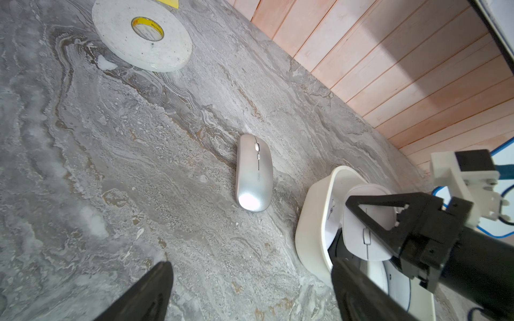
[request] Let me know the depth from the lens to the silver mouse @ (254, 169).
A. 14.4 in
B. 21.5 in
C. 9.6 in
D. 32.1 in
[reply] C
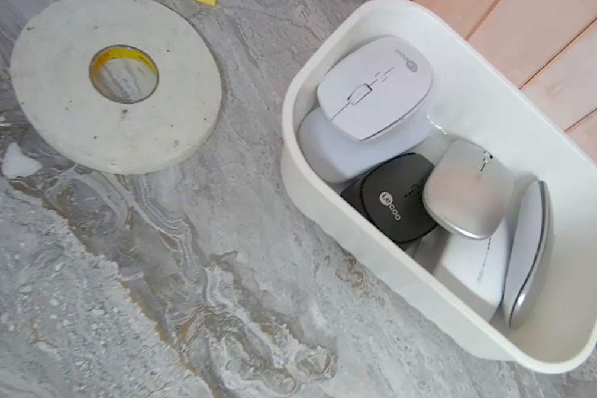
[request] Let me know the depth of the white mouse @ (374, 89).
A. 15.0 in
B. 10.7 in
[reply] B
